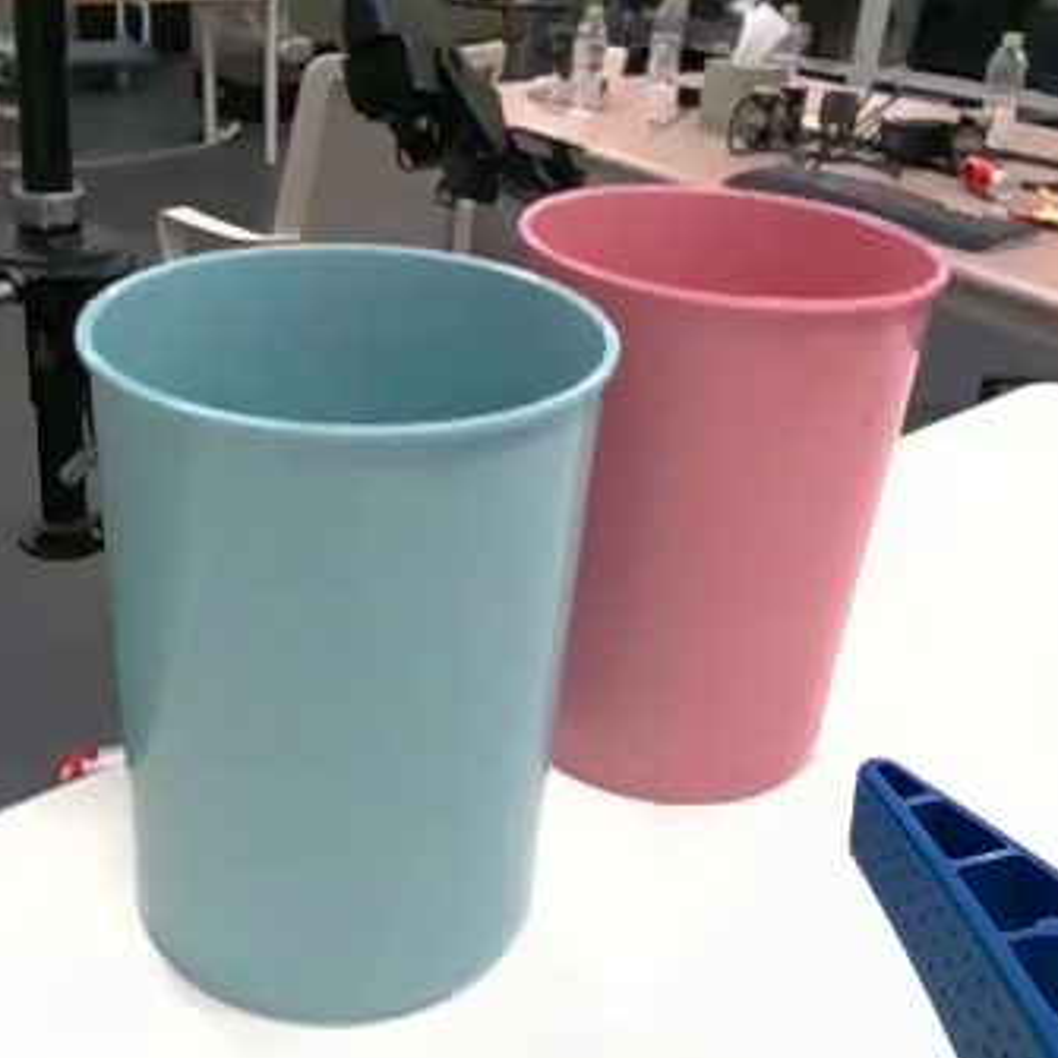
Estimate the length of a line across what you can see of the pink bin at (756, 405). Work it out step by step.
Actual size ~ 26.3 cm
Endpoints: (734, 194), (734, 797)
Size in the image = 797 - 194 = 603 px
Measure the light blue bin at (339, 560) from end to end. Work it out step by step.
Actual size ~ 26.4 cm
Endpoints: (338, 248), (418, 1005)
Size in the image = sqrt((418 - 338)**2 + (1005 - 248)**2) = 761 px
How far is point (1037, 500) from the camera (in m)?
0.79
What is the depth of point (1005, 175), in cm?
202.8
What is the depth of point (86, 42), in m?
6.22
